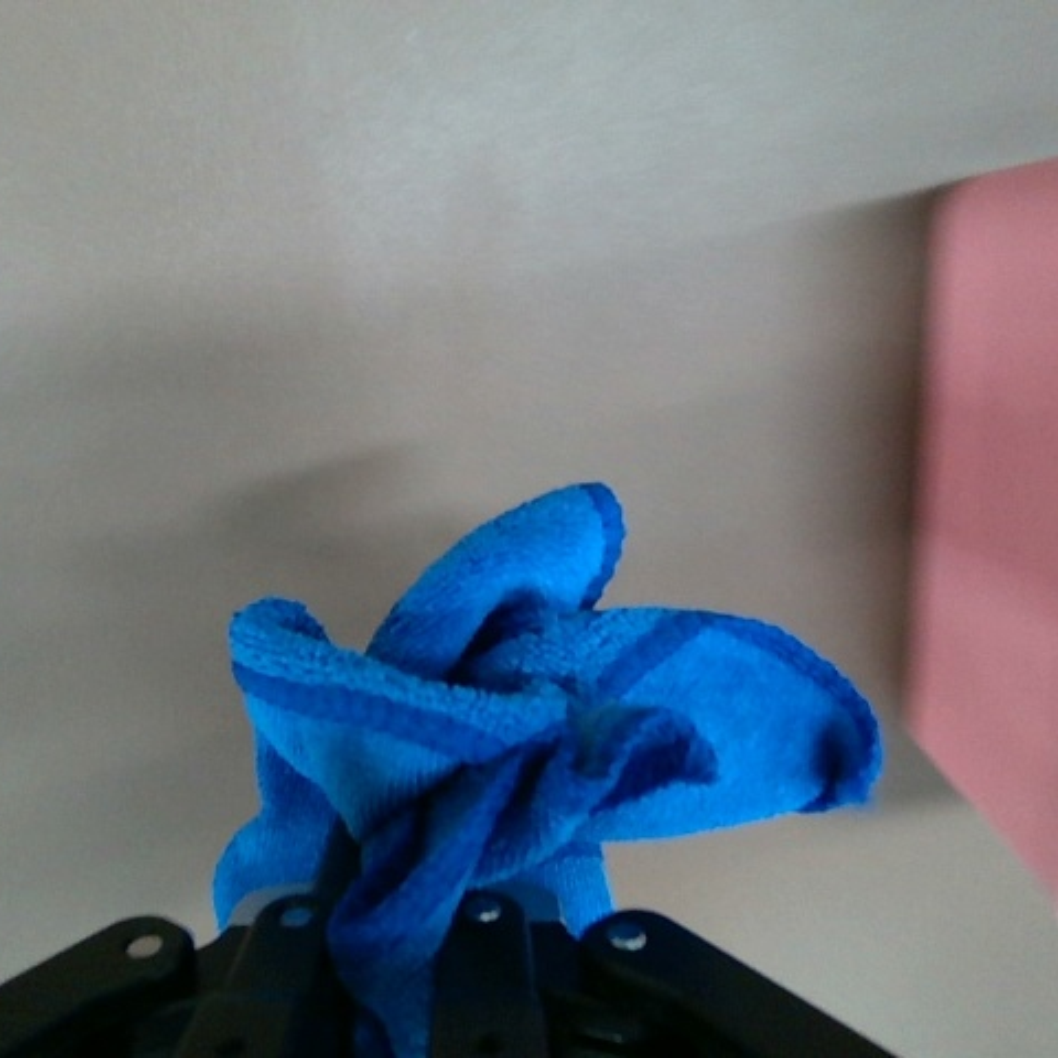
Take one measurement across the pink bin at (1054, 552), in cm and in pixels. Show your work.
True size ≈ 21.6 cm
Opposite edges: (1037, 164), (1037, 873)
Size in pixels = 873 - 164 = 709 px
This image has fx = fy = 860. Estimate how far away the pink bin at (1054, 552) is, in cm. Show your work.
Distance = focal length × true size / size in pixels = 860 × 21.6 / 709 = 26.2 cm
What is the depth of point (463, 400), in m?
0.271
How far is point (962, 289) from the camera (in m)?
0.267
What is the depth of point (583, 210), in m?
0.256
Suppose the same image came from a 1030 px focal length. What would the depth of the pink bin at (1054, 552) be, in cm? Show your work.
Distance = focal length × true size / size in pixels = 1030 × 21.6 / 709 = 31.4 cm
